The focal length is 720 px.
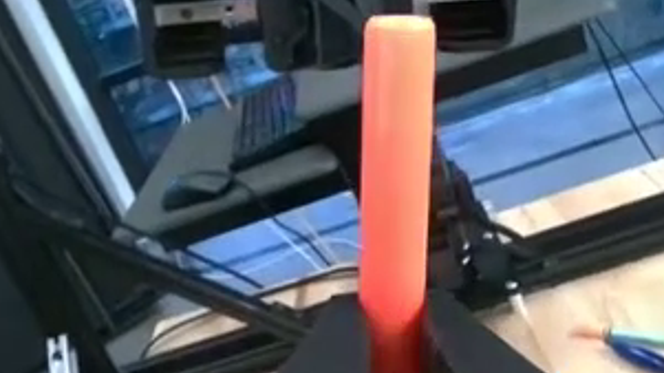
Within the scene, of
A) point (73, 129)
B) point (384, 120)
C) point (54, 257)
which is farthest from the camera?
point (73, 129)

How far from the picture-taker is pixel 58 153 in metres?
3.360

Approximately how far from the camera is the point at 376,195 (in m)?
0.098

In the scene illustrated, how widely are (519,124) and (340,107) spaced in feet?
8.384

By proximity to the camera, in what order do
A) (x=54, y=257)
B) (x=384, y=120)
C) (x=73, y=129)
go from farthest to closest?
(x=73, y=129)
(x=54, y=257)
(x=384, y=120)

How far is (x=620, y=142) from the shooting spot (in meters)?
2.878

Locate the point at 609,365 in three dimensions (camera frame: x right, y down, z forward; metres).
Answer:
(0.210, 0.135, 0.536)

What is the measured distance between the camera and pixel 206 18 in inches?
13.20

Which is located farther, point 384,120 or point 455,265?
point 455,265

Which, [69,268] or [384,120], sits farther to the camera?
[69,268]

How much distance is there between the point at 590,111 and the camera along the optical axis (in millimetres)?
3233

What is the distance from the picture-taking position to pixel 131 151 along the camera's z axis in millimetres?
3790

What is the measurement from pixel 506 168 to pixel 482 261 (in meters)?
2.406

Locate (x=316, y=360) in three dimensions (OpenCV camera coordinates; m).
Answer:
(-0.002, 0.020, 0.080)

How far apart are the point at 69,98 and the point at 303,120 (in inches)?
111.21

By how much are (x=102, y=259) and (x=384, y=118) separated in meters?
0.601

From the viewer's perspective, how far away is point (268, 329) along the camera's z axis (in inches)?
27.03

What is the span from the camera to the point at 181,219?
1.015 metres

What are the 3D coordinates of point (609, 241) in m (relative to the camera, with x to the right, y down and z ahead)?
(0.260, 0.052, 0.667)

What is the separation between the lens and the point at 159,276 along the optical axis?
66.5 centimetres

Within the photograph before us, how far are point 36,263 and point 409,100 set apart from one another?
0.625m

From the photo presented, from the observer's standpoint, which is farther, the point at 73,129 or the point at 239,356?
the point at 73,129

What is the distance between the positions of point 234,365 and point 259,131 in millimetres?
581
